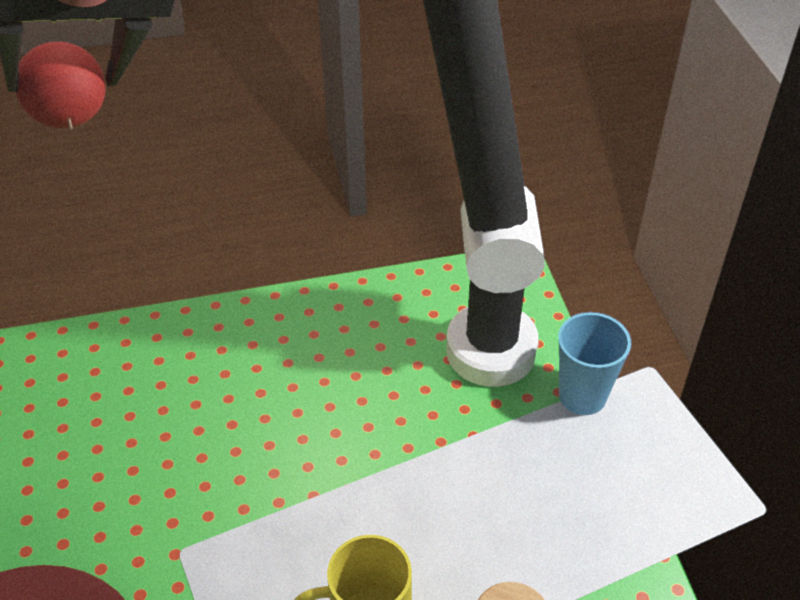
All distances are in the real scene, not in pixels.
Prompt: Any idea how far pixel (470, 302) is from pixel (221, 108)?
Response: around 1.922 m

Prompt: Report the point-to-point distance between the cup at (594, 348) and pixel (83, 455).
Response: around 0.554 m

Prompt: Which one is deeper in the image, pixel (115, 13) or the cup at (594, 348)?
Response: the cup at (594, 348)

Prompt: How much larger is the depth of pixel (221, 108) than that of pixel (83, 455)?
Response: around 1.773 m

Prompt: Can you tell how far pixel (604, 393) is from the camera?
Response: around 1.088 m

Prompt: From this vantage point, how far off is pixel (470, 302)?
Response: around 1.102 m

